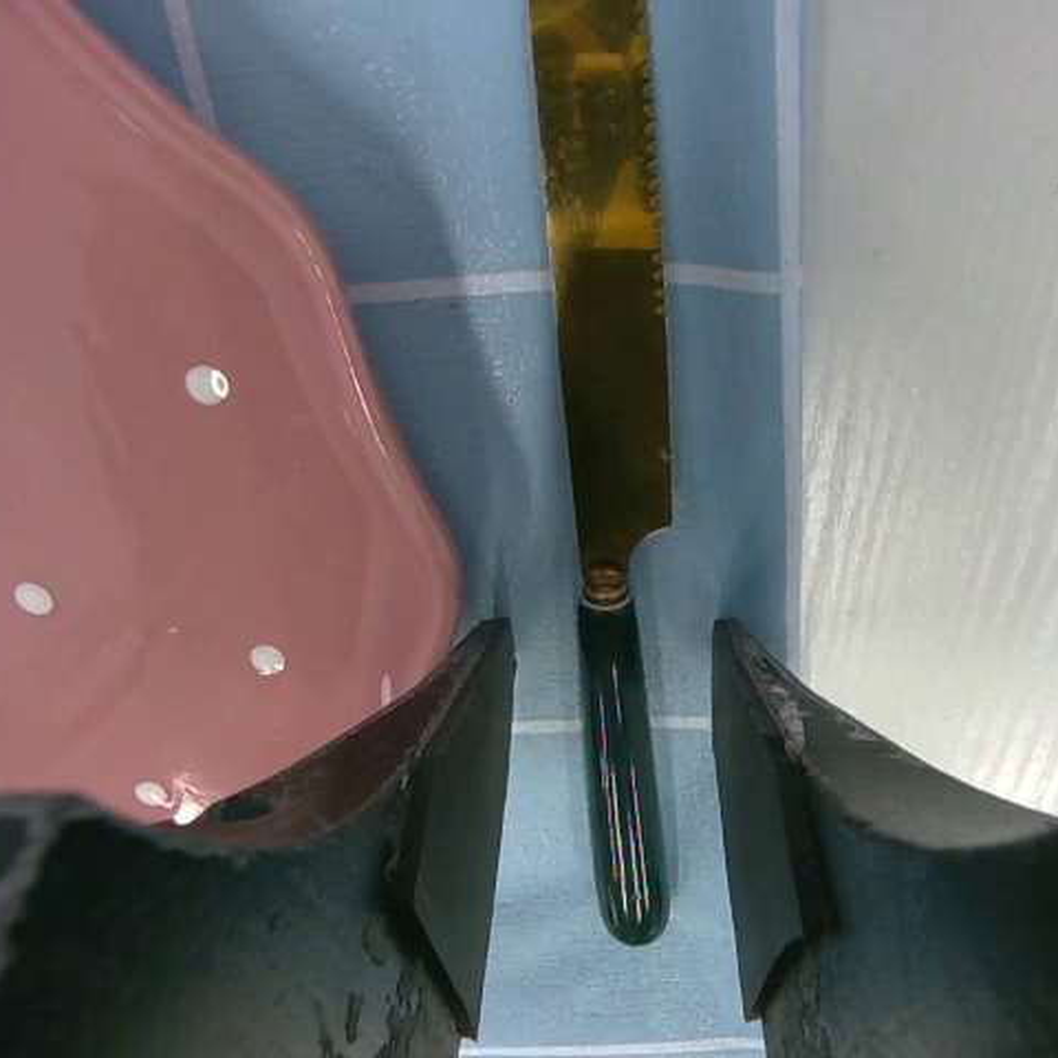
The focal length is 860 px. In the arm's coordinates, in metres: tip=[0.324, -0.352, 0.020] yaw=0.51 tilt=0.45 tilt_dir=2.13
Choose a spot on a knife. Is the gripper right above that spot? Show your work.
Knife: at (613, 331)
Going straight down, the gripper lands at: (608, 638)
Offset right in the image: about 0.001 m
Offset up in the image: about 0.053 m
Image right, in the arm's axes = (cos(yaw), sin(yaw)) = (cos(0.51), sin(0.51)) = (0.873, 0.488)
Image up, in the arm's axes = (-sin(yaw), cos(yaw)) = (-0.488, 0.873)
Move = offset right * image right + offset up * image up = 0.001 * (0.873, 0.488) + 0.053 * (-0.488, 0.873) = (-0.025, 0.047) m
Target = tip + move = (0.324, -0.352) + (-0.025, 0.047) = (0.299, -0.305) m
Distance to move = sqrt((-0.025)^2 + 0.047^2) = 0.053 m
Lined up (within 0.02 m)? 0.053 >= 0.02, so no
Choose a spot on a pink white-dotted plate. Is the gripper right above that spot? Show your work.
Pink white-dotted plate: at (100, 486)
Going straight down, the gripper lands at: (608, 638)
Offset right in the image: about -0.078 m
Offset up in the image: about 0.030 m
Image right, in the arm's axes = (cos(yaw), sin(yaw)) = (cos(0.51), sin(0.51)) = (0.873, 0.488)
Image up, in the arm's axes = (-sin(yaw), cos(yaw)) = (-0.488, 0.873)
Move = offset right * image right + offset up * image up = -0.078 * (0.873, 0.488) + 0.030 * (-0.488, 0.873) = (-0.083, -0.012) m
Target = tip + move = (0.324, -0.352) + (-0.083, -0.012) = (0.241, -0.364) m
Distance to move = sqrt((-0.083)^2 + (-0.012)^2) = 0.084 m
Lined up (within 0.02 m)? 0.084 >= 0.02, so no
